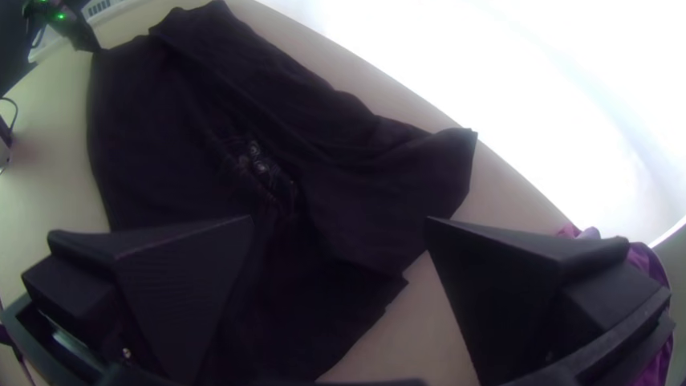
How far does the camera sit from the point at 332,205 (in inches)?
11.05

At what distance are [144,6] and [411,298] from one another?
848mm

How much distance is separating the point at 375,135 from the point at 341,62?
7.47 inches

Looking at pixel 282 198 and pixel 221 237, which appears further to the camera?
pixel 282 198

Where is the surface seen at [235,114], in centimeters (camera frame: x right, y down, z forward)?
(-14.3, -10.1, 33.4)

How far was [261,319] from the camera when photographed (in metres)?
0.228

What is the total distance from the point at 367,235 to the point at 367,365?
0.438ft

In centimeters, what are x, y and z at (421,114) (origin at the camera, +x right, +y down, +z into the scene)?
(12.7, -12.4, 41.7)

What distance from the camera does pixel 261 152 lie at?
0.311 meters

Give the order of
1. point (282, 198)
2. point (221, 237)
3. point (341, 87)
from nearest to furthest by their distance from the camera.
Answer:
point (221, 237) < point (282, 198) < point (341, 87)

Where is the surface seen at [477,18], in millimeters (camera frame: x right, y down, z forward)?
(306, -375, 469)

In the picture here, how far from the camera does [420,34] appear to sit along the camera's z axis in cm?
57.6

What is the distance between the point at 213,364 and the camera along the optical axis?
19.8 cm

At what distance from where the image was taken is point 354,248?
0.813 ft

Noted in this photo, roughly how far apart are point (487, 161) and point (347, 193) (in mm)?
254

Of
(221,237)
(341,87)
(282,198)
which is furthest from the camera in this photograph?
(341,87)

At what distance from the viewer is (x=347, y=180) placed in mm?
304

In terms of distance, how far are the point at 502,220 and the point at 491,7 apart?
1.489ft

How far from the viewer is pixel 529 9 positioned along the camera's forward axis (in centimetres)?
38.0

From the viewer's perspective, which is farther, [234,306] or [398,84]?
[398,84]

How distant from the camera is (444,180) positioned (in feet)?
1.035

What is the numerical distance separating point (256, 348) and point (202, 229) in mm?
194

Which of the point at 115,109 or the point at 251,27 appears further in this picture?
the point at 251,27
